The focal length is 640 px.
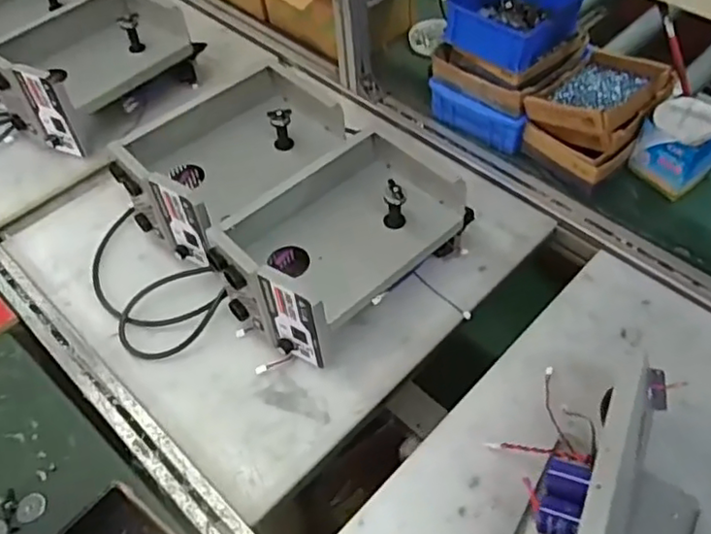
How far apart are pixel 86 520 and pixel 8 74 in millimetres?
681

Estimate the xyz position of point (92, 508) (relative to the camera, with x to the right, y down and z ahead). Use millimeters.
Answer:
(-265, 244, 661)

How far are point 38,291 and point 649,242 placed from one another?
852mm

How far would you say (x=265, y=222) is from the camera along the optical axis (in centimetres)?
80.9

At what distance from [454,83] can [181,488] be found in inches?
27.29

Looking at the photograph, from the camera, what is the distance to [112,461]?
0.750 m

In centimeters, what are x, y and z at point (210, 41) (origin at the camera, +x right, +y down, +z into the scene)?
(-28.5, -44.6, 126.1)

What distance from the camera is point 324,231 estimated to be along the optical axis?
2.710 feet

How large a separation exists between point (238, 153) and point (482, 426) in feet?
1.677

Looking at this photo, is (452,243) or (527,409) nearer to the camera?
(527,409)

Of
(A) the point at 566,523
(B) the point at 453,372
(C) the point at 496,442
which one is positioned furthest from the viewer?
(B) the point at 453,372

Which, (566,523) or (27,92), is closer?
(566,523)

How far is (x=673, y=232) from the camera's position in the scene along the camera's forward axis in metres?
0.904

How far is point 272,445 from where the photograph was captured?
745 millimetres

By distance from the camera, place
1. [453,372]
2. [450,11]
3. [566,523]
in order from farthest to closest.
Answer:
[453,372]
[450,11]
[566,523]

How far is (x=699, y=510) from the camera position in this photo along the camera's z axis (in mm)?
667

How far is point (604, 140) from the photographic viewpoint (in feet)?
2.885

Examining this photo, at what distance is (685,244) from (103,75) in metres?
0.956

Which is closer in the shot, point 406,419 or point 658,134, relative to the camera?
point 658,134

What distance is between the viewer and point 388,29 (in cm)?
117.9

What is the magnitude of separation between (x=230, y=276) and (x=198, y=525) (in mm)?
273

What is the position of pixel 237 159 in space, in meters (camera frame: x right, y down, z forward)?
(-0.170, -0.156, 0.926)

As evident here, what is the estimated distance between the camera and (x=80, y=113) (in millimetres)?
1019
